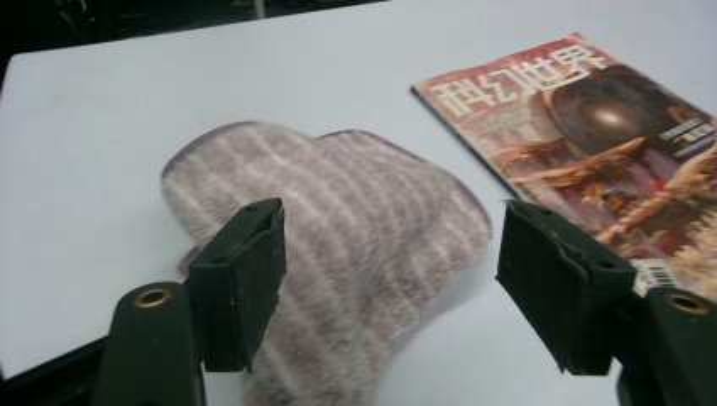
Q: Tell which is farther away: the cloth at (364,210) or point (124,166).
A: Point (124,166) is the farther one.
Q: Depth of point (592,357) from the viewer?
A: Somewhere near 0.071m.
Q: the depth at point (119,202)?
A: 0.222m from the camera.
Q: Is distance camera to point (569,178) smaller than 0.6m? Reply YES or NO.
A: YES
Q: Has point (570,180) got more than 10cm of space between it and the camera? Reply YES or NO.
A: YES
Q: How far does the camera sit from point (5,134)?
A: Approximately 0.254m.
